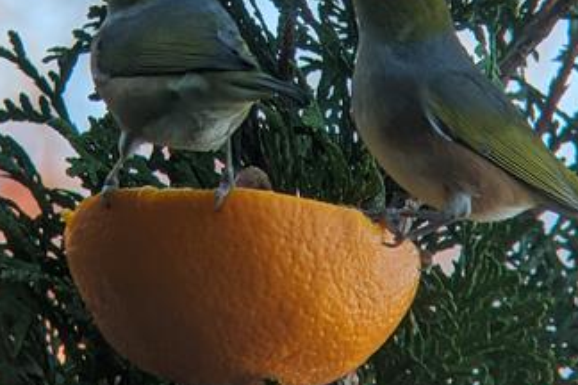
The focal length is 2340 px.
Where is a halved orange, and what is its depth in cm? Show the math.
Position in the image: (238, 284)
Edges: (70, 266), (409, 305)
Span in pixels = sqrt((409 - 70)^2 + (305 - 266)^2) = 341 px
True span ≈ 7.4 cm
Distance = focal length * true span / span in pixels = 2340 * 7.4 / 341 = 50.8 cm
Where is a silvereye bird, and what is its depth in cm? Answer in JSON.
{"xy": [450, 114], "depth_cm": 55.5}
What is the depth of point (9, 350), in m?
0.61
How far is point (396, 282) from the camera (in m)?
0.53
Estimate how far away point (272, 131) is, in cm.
60.6
